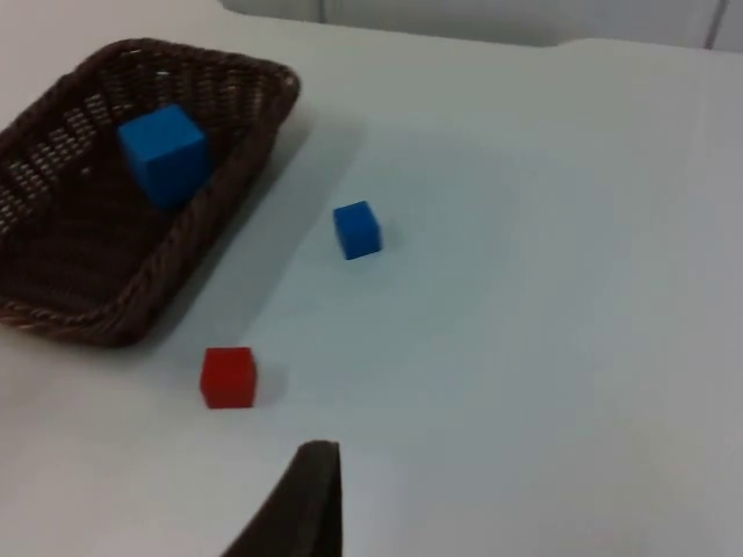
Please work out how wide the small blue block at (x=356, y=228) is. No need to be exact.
Approximately 3 cm.
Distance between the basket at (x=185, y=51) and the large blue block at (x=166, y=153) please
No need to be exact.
Approximately 14 cm.
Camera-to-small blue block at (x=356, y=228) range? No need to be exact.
Approximately 52 cm.
